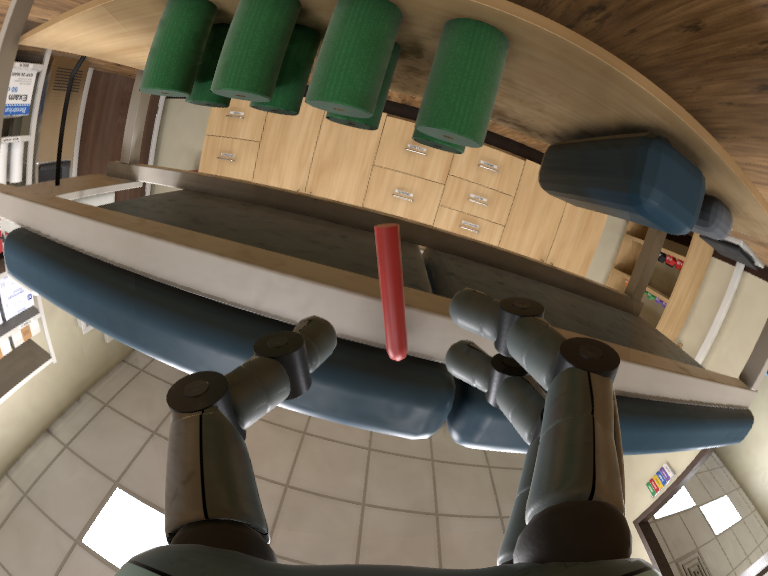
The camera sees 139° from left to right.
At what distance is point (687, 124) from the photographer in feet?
0.733

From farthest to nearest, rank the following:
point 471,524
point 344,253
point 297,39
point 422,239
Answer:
1. point 471,524
2. point 422,239
3. point 344,253
4. point 297,39

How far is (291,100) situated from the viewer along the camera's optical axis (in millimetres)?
398

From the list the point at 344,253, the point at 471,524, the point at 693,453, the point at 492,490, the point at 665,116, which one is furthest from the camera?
the point at 492,490

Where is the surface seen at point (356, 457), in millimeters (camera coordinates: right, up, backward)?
(-241, -1488, -2509)

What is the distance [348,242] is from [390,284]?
1.448 ft

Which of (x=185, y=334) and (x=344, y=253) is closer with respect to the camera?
(x=185, y=334)

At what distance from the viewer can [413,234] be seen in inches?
30.33

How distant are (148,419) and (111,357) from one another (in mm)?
866

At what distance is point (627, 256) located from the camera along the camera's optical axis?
2425mm

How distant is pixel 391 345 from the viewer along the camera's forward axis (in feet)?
0.747

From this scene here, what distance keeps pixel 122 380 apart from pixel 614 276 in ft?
16.115

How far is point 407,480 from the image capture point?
2389mm

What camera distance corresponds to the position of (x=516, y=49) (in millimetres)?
279

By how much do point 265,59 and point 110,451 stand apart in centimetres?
287.4

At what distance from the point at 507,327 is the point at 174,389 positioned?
105 millimetres

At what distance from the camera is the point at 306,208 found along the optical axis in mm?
759

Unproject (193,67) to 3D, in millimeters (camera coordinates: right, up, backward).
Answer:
(-256, 297, -300)

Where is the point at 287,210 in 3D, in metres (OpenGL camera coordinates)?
(-0.244, 0.196, -0.762)

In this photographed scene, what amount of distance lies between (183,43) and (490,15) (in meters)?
0.370

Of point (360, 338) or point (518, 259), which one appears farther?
point (518, 259)

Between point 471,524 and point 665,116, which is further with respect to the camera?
point 471,524

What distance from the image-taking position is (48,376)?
4.759 feet
